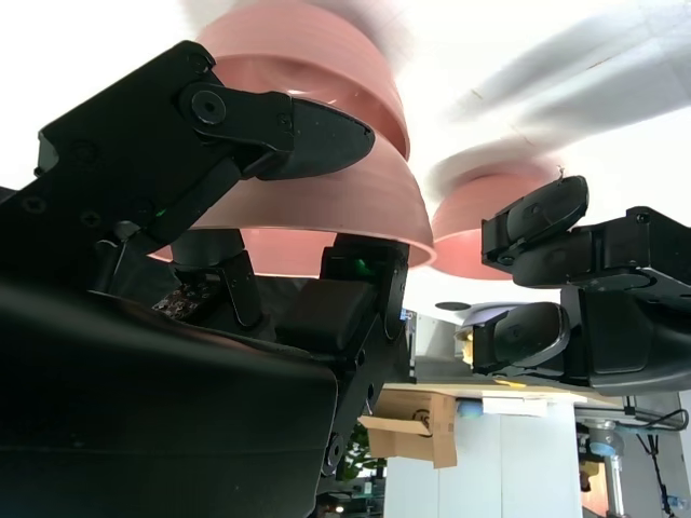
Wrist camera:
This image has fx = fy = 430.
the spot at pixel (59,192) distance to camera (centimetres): 7
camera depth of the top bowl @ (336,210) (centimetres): 12
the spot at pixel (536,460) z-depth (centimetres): 177
